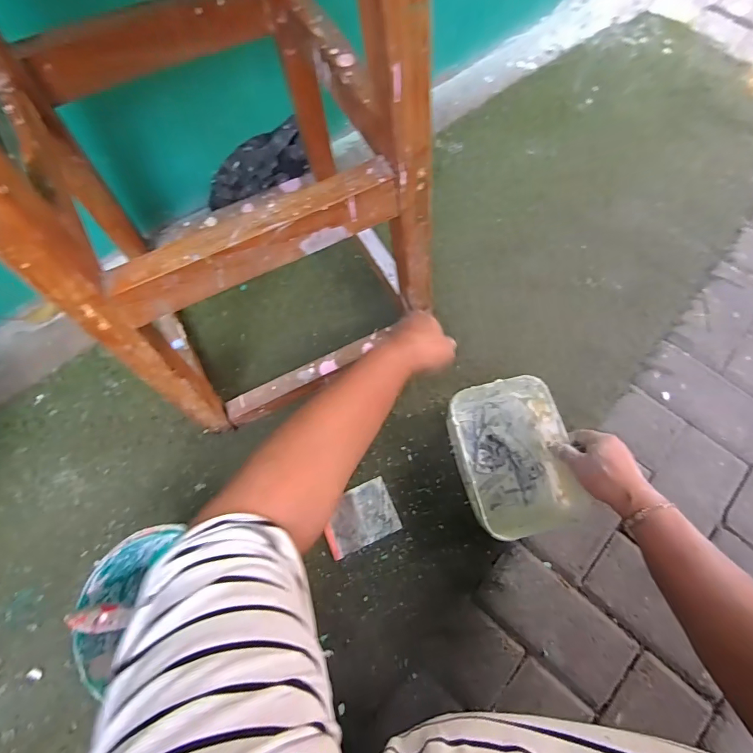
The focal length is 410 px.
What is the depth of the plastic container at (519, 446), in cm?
57.1
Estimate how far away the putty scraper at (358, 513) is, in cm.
58.3
